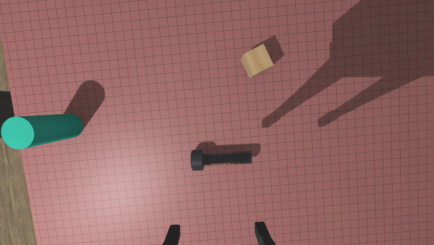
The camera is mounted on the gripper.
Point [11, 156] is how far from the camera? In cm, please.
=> Its depth is about 104.7 cm.
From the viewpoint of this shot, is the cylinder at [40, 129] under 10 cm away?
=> no
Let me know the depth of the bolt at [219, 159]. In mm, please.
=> It's 236 mm away.
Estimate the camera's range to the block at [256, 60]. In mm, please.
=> The camera is 218 mm from the block at [256, 60].
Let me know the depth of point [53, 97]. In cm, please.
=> Roughly 24.8 cm from the viewpoint.
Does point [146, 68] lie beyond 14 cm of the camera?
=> yes
